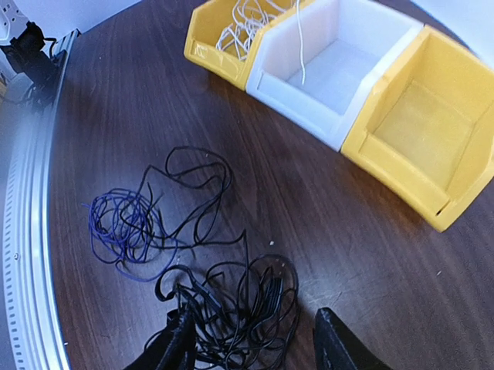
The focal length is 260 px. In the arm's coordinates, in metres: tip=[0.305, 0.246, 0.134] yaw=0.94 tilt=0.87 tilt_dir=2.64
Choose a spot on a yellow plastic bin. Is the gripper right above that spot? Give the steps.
Yellow plastic bin: at (421, 135)
Going straight down, the gripper lands at: (273, 313)
Error right in the picture ≈ 0.170 m
Error up in the picture ≈ 0.160 m
Picture right, in the arm's axes = (cos(yaw), sin(yaw)) = (cos(0.94), sin(0.94)) = (0.590, 0.808)
Picture up, in the arm's axes = (-sin(yaw), cos(yaw)) = (-0.808, 0.590)
Move = error right × picture right + error up × picture up = 0.170 × (0.590, 0.808) + 0.160 × (-0.808, 0.590) = (-0.029, 0.232) m
Target = tip + move = (0.305, 0.246) + (-0.029, 0.232) = (0.276, 0.478) m
Distance to move = √((-0.029)² + 0.232²) = 0.234 m
Lined up (within 0.02 m)? 0.234 ≥ 0.02, so no
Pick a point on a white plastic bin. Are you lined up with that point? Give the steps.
White plastic bin: at (353, 38)
Going straight down, the gripper lands at: (273, 313)
Error right in the picture ≈ 0.127 m
Error up in the picture ≈ 0.312 m
Picture right, in the arm's axes = (cos(yaw), sin(yaw)) = (cos(0.94), sin(0.94)) = (0.590, 0.808)
Picture up, in the arm's axes = (-sin(yaw), cos(yaw)) = (-0.808, 0.590)
Move = error right × picture right + error up × picture up = 0.127 × (0.590, 0.808) + 0.312 × (-0.808, 0.590) = (-0.177, 0.287) m
Target = tip + move = (0.305, 0.246) + (-0.177, 0.287) = (0.128, 0.533) m
Distance to move = √((-0.177)² + 0.287²) = 0.337 m
Lined up (within 0.02 m)? 0.337 ≥ 0.02, so no
